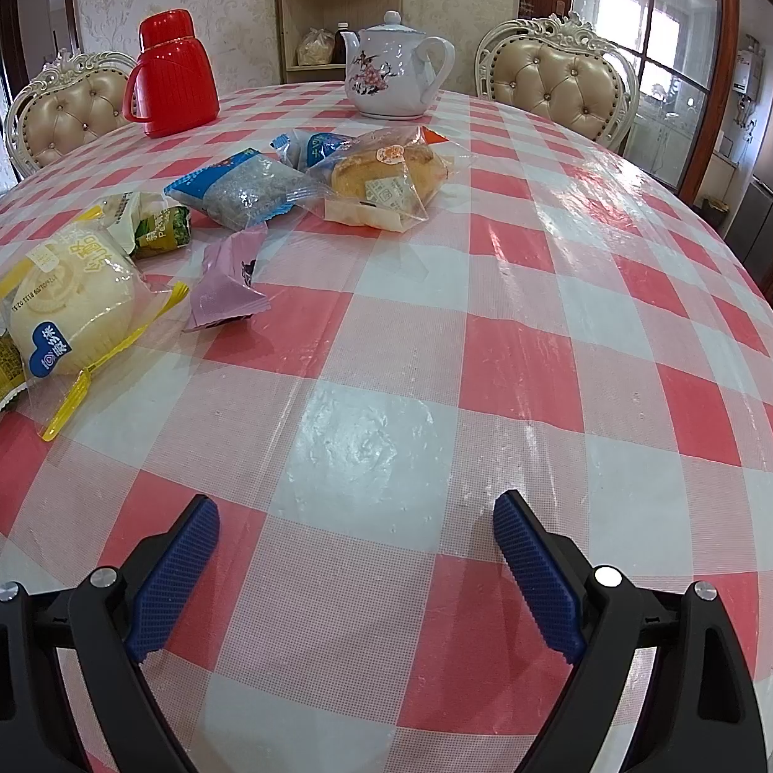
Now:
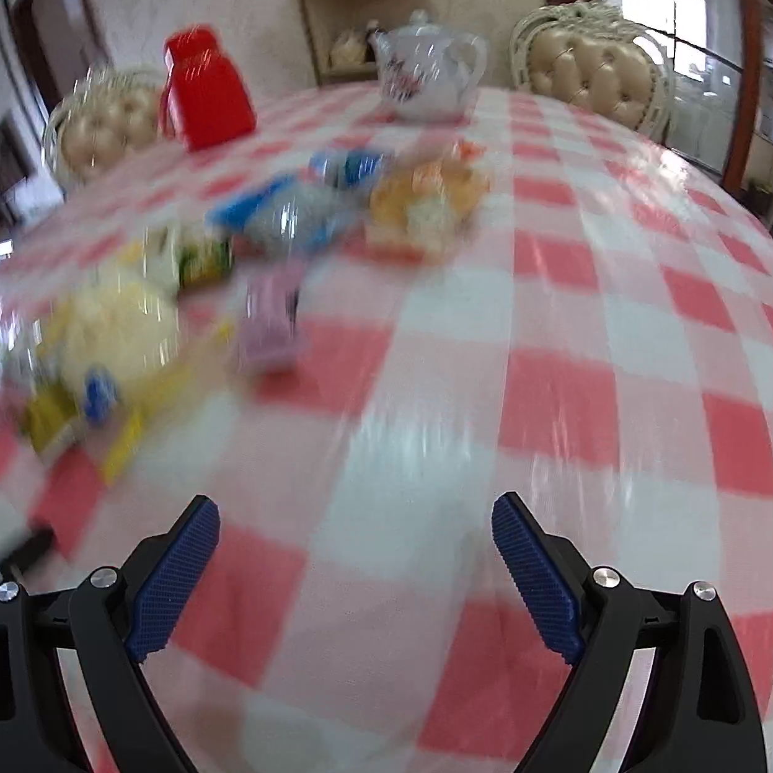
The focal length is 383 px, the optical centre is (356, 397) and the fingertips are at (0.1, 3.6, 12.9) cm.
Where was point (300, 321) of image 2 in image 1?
[255, 285]
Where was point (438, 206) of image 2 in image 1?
[399, 184]
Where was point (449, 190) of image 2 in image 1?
[410, 169]
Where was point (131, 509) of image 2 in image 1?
[74, 472]
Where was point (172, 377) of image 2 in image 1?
[123, 337]
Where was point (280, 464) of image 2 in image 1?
[233, 423]
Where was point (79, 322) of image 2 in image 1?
[32, 278]
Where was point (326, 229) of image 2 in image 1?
[286, 202]
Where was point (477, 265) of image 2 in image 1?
[434, 243]
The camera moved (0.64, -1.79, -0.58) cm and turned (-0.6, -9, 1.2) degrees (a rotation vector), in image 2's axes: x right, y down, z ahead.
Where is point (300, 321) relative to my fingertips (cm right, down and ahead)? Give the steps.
In image 1: (255, 285)
Lens distortion: too large to triangulate
Depth by eye ~ 20.2 cm
Right of the camera = (x - centre x) * depth / focal length = (300 - 356) * 20.2 / 383 = -3.0 cm
Down from the camera = (y - centre y) * depth / focal length = (321 - 397) * 20.2 / 383 = -4.0 cm
Offset = (right, down, depth) - fingertips = (-3.0, -4.0, 20.2) - (0.1, 3.6, 12.9) = (-3.1, -7.6, 7.3) cm
Would closing now pinch that exact spot? no
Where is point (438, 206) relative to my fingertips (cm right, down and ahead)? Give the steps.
In image 1: (399, 184)
Lens distortion: too large to triangulate
Depth by eye ~ 19.7 cm
Right of the camera ~ 4.7 cm
Down from the camera ~ -11.0 cm
Offset = (right, down, depth) - fingertips = (4.7, -11.0, 19.7) - (0.1, 3.6, 12.9) = (4.6, -14.6, 6.8) cm
Would closing now pinch that exact spot? no
